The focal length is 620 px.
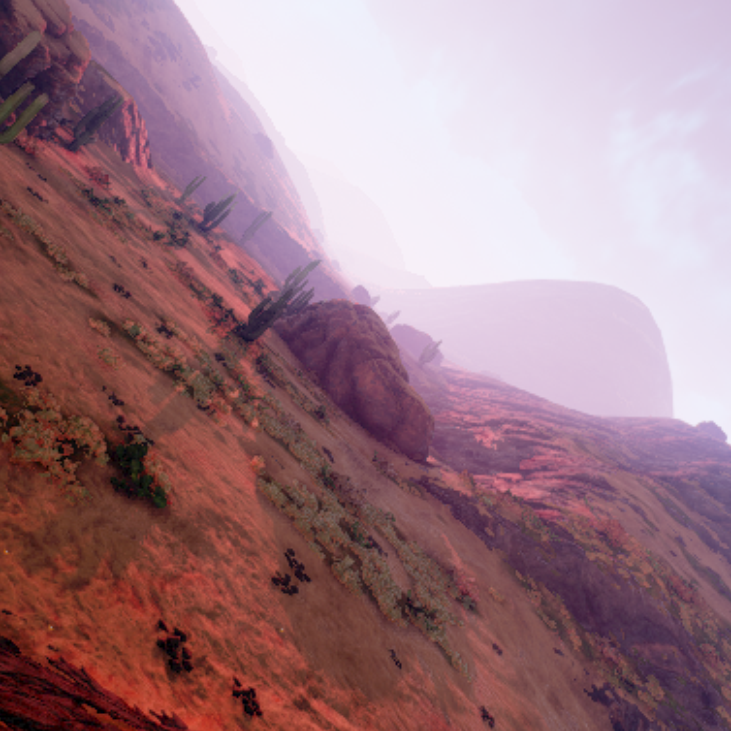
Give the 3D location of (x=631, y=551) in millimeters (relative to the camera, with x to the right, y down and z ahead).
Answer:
(14480, 9994, 36424)

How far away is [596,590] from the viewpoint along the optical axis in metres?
31.5

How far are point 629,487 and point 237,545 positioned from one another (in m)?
45.1

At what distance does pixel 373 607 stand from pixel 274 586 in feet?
13.5

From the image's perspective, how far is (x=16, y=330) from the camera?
10816 millimetres

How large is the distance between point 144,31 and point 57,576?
258 ft

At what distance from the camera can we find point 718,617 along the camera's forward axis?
3890 cm

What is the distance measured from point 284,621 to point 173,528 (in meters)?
2.56

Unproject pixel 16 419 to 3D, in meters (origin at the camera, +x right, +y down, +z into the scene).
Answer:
(-5.10, 0.76, 8.87)

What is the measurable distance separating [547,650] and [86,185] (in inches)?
1029

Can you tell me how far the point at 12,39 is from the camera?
20.5 meters

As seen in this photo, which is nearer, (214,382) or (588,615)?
(214,382)

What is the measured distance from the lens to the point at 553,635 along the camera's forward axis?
26.8 m

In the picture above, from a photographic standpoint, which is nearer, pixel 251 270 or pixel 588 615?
pixel 588 615

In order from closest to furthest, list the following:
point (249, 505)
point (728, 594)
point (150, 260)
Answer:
point (249, 505), point (150, 260), point (728, 594)

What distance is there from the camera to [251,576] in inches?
443

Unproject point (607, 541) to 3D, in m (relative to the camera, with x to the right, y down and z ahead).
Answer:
(13.06, 9.36, 35.89)

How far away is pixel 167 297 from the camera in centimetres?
2132

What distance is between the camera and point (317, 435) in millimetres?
23954

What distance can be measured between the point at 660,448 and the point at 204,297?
64585 millimetres

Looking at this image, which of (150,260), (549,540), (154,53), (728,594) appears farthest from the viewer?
(154,53)

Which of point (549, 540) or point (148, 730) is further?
point (549, 540)

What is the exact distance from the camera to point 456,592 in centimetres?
2259
